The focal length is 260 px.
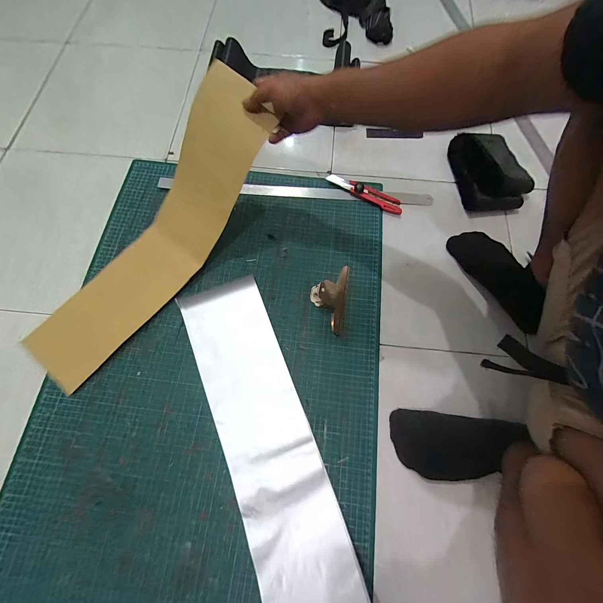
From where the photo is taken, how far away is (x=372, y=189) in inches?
23.20

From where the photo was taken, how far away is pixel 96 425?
1.479 feet

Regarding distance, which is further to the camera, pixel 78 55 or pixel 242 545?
pixel 78 55

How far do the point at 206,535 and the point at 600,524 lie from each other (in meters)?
0.463

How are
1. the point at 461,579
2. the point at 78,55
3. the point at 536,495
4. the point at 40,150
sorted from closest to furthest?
the point at 536,495 < the point at 461,579 < the point at 40,150 < the point at 78,55

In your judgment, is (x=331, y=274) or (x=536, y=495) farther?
(x=331, y=274)

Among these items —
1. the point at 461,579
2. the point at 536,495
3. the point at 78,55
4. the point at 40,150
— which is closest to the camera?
the point at 536,495

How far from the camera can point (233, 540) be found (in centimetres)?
40.3

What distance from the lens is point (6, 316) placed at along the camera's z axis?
0.508m

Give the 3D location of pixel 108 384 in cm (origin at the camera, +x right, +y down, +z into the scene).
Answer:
(-34.5, 14.8, 47.1)

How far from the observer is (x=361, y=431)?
455 mm

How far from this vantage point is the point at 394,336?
0.511 m

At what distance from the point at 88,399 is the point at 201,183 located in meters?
0.432

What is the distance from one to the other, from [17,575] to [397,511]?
578 mm

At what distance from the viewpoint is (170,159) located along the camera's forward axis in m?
0.628

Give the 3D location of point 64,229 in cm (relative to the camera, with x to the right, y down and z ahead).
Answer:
(-51.5, -15.7, 57.2)

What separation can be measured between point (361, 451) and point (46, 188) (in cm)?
86.5

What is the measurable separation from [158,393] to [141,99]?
27.20 inches

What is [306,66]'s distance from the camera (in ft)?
2.328

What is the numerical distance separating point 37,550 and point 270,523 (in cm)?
35.2

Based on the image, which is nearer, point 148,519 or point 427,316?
point 148,519

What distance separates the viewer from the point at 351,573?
1.203 feet

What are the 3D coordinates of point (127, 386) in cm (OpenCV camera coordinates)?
(-31.1, 15.2, 47.1)
